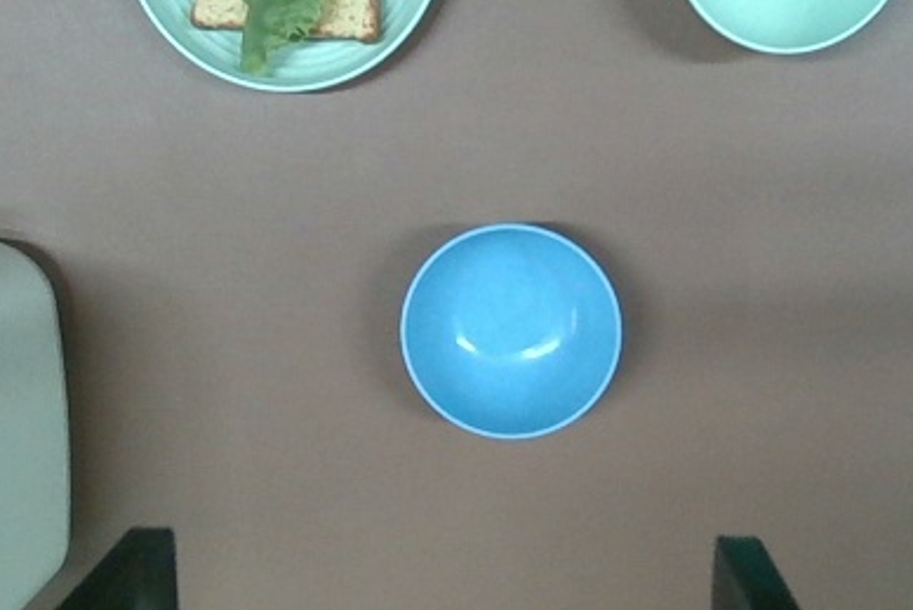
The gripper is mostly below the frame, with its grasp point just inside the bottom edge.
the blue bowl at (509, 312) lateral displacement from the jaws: Right by 13 millimeters.
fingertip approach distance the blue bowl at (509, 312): 438 millimeters.
